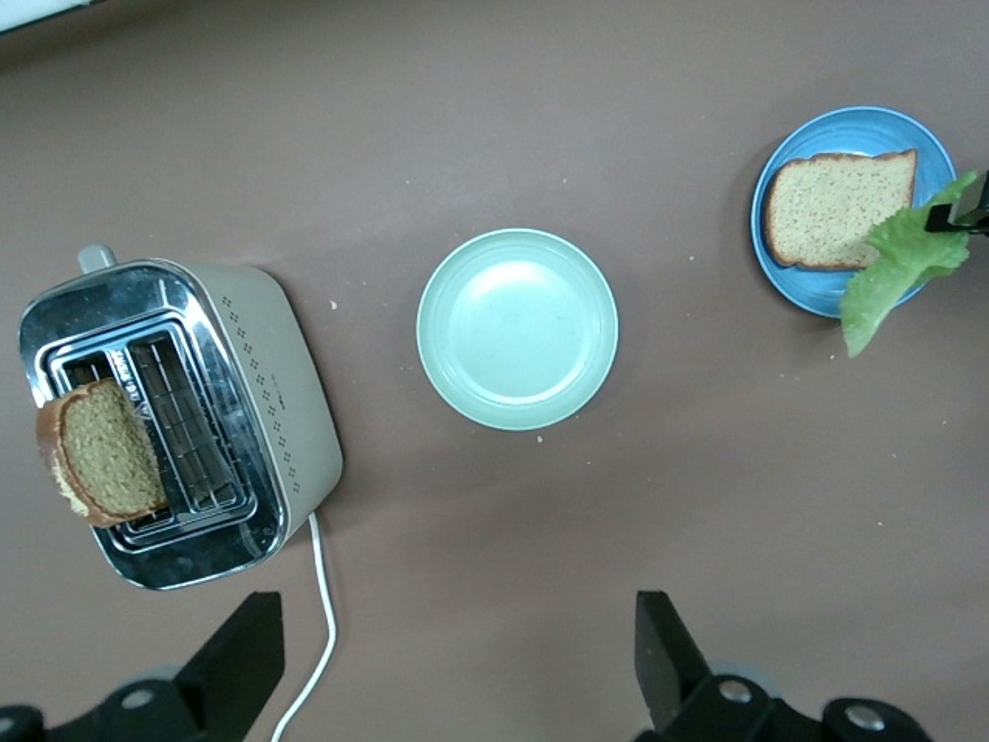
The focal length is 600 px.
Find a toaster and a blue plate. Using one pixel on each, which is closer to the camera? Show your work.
Toaster: pixel (201, 343), depth: about 43.7 cm
Blue plate: pixel (863, 130), depth: about 57.3 cm
Depths: 43.7 < 57.3
Closer: toaster
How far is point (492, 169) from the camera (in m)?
0.591
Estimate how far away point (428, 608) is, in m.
0.660
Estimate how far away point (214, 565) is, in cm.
46.5
